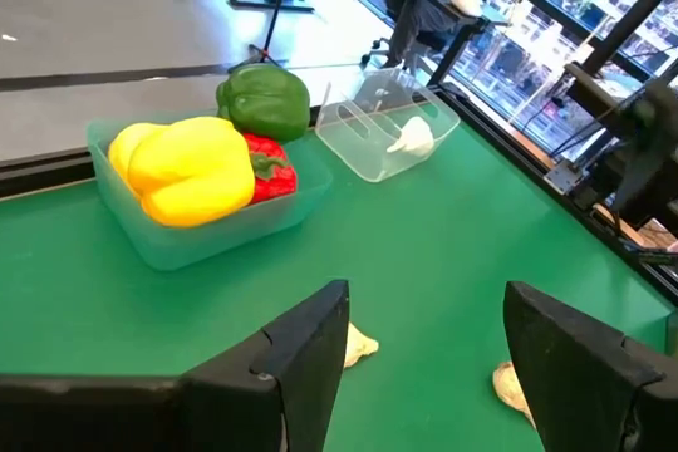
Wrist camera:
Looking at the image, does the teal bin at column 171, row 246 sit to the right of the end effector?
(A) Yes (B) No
B
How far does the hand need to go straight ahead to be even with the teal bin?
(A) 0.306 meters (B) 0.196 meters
B
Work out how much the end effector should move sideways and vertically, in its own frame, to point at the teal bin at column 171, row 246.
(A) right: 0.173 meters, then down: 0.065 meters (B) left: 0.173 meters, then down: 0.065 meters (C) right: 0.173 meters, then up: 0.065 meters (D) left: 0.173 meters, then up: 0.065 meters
B
